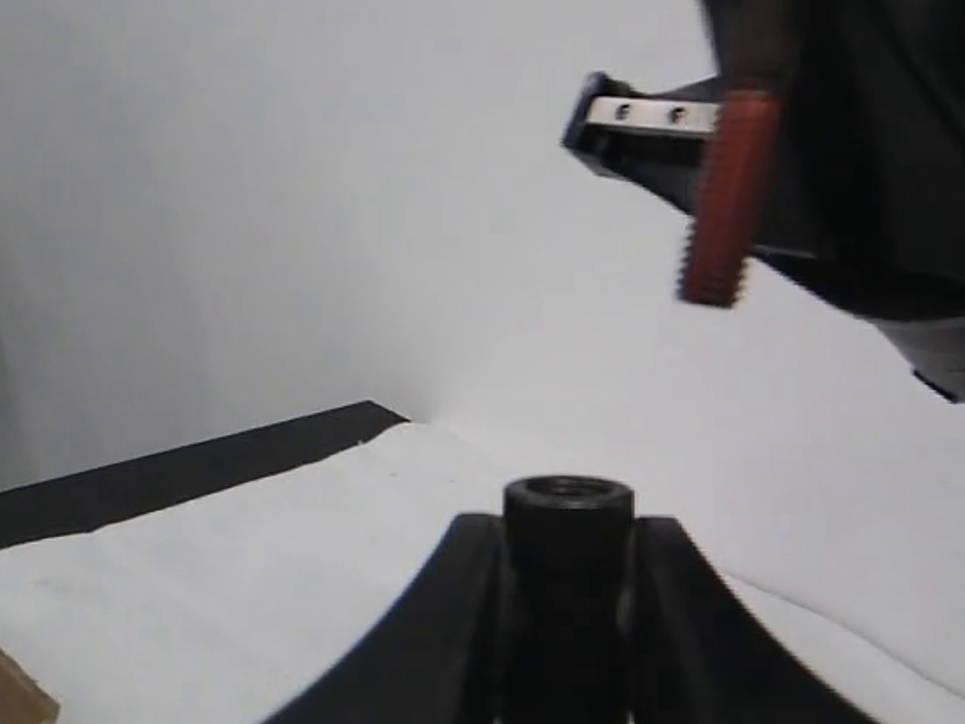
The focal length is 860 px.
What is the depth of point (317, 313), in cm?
91.0
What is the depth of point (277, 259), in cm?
92.1
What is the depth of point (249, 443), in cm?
75.2
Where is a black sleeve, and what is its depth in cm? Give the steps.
Pixel: (567, 639)
Edge pixels: (517, 620), (625, 622)
Size in pixels = sqrt((625 - 517)^2 + (622 - 620)^2) = 108 px
Actual size: about 1.3 cm
Depth = focal length * actual size / size in pixels = 860 * 1.3 / 108 = 10.4 cm
